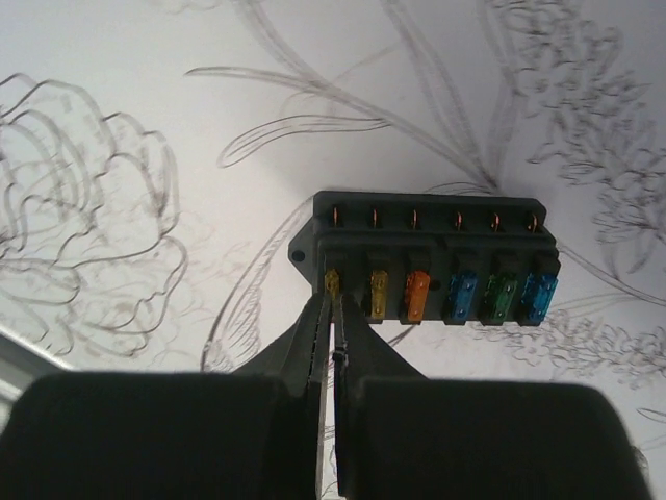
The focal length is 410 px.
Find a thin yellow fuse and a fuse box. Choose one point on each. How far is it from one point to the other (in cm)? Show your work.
Thin yellow fuse: at (380, 276), depth ~ 14.4 cm
Fuse box: at (419, 257), depth ~ 14.6 cm
Offset across the image ~ 1.6 cm
Depth offset = 14.6 - 14.4 = 0.2 cm
Distance = sqrt(offset across the image**2 + depth offset**2) = sqrt(1.6**2 + 0.2**2) = 1.6 cm
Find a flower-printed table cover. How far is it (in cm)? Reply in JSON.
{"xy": [174, 130], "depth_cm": 15.3}
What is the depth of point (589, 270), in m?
0.189
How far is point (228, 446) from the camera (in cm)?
3.4
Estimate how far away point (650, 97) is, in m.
0.152
